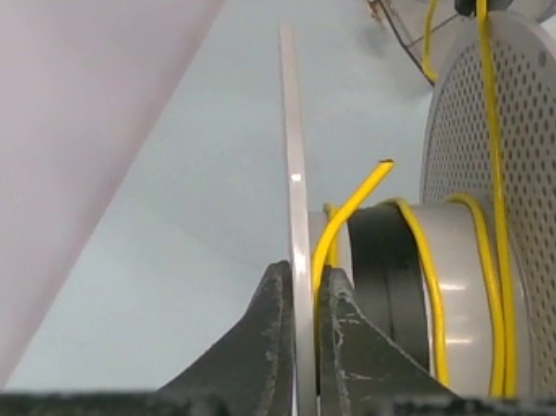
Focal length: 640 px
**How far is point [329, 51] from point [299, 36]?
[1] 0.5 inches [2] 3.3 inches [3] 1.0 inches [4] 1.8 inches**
4

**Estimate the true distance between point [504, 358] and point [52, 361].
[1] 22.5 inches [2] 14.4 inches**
1

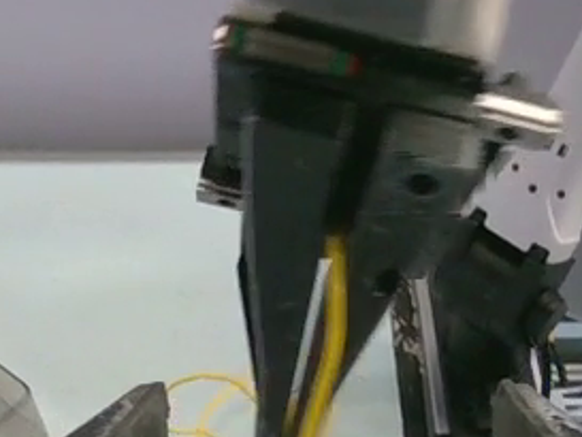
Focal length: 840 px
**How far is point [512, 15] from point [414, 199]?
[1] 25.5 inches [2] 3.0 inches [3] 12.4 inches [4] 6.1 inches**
1

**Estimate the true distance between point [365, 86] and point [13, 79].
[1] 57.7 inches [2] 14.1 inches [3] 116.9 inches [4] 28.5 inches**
4

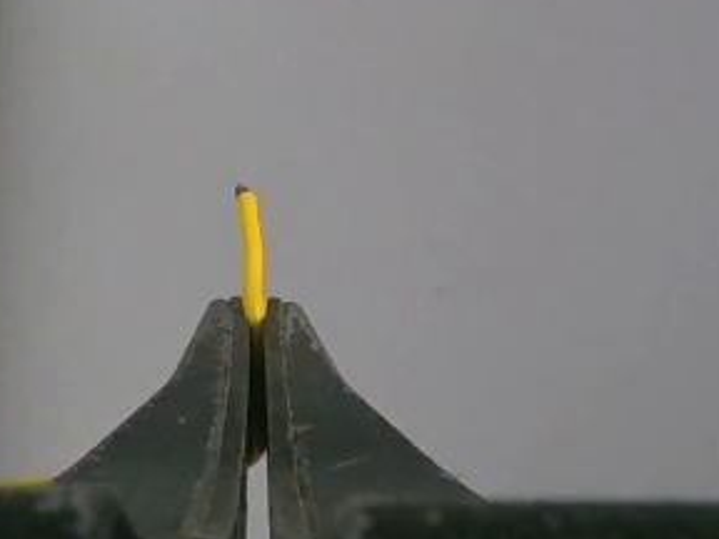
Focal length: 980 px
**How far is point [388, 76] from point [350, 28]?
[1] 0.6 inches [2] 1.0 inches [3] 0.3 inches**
2

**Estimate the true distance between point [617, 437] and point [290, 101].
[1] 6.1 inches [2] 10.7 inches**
1

